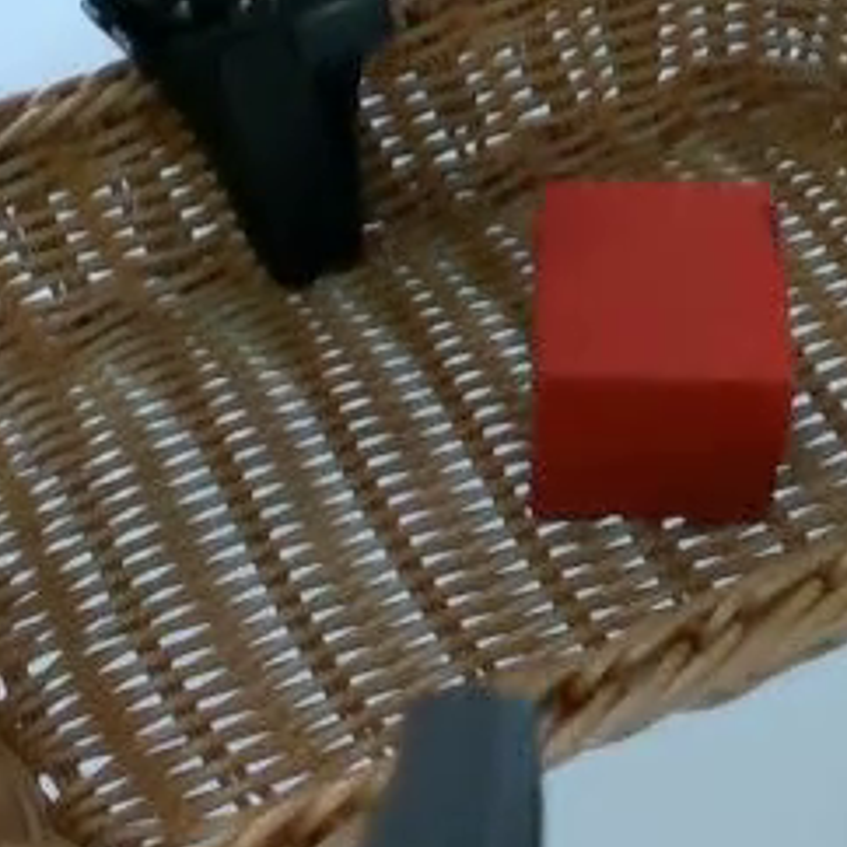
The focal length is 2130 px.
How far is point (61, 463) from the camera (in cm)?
47.4
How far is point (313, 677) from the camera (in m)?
0.434
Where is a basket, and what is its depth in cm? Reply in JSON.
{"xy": [120, 530], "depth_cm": 46.2}
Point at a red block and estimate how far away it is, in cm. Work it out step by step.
Location: (663, 327)
Endpoints: (663, 183), (663, 516)
Size in the image = 516 - 183 = 333 px
Actual size ~ 6.9 cm
Distance from the camera = focal length * actual size / size in the image = 2130 * 6.9 / 333 = 44.1 cm
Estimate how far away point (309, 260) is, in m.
0.481
